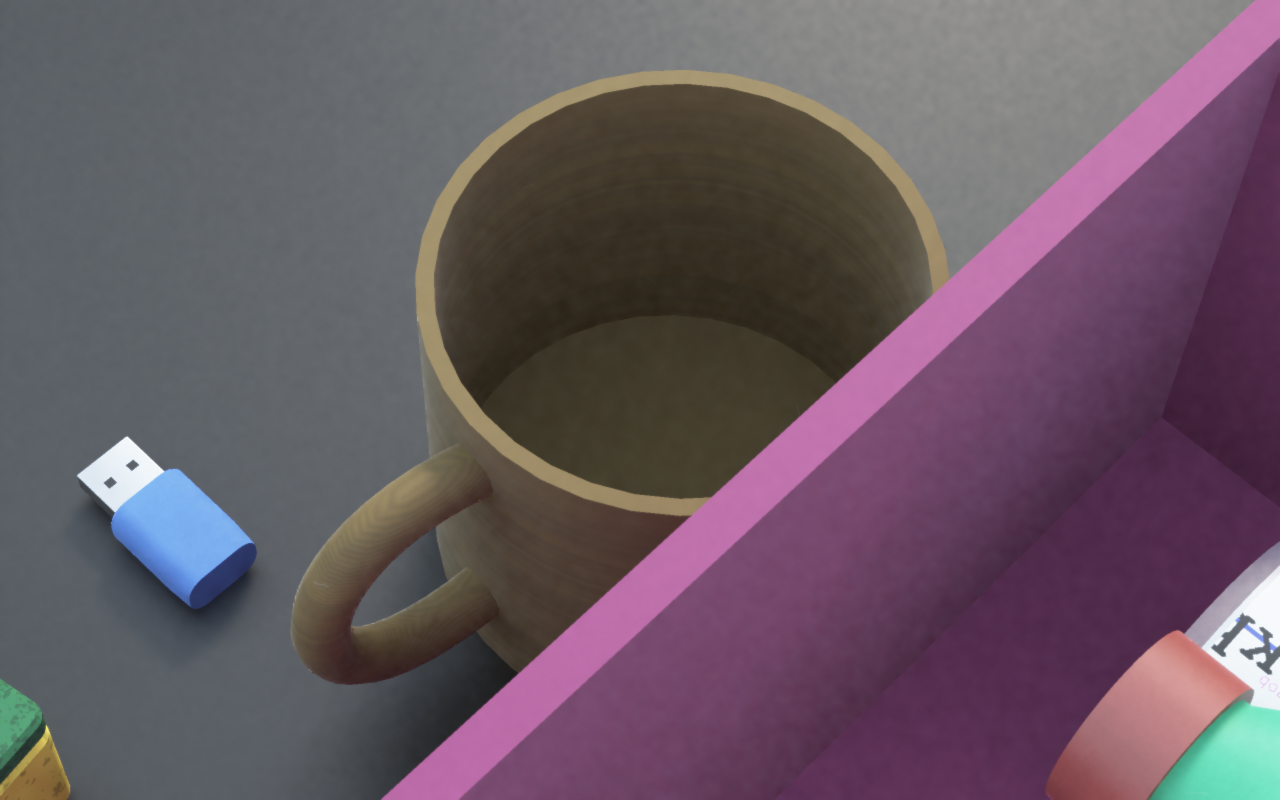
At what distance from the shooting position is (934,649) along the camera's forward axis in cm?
50.5

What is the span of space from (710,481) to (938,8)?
126 mm

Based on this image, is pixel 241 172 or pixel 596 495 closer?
pixel 596 495

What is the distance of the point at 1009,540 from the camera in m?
0.501

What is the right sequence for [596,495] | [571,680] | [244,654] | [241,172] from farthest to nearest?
[241,172]
[244,654]
[596,495]
[571,680]

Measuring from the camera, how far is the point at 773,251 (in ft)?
1.687

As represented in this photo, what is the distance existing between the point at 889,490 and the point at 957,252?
0.458ft

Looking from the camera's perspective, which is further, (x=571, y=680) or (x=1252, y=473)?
(x=1252, y=473)

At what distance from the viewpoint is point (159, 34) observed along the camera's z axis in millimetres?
579

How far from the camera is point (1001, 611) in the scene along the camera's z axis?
0.509m

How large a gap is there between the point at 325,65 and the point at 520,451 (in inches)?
6.36

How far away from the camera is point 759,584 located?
15.87 inches

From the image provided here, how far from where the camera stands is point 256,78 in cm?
57.3

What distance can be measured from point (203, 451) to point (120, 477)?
0.060 ft

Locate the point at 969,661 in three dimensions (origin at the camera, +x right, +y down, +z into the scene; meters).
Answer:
(0.059, 0.047, 0.504)

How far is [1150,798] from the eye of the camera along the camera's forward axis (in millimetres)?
384

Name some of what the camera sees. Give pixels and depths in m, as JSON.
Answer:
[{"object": "plug", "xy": [168, 524], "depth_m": 0.507}]

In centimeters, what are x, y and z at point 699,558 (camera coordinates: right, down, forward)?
(0.8, 2.1, 38.1)
